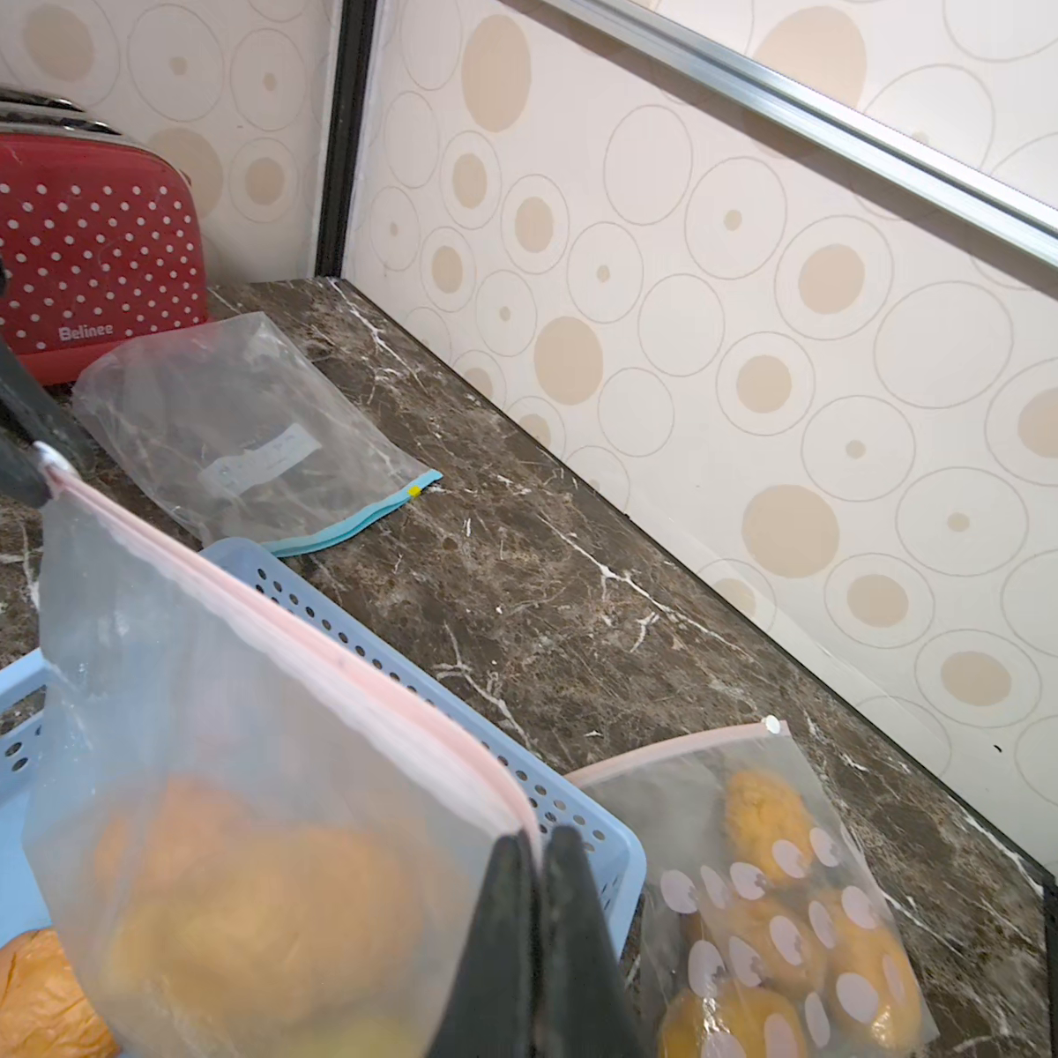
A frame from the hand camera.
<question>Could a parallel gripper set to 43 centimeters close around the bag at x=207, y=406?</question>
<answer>Yes.</answer>
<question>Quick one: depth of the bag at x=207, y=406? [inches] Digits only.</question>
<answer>22.7</answer>
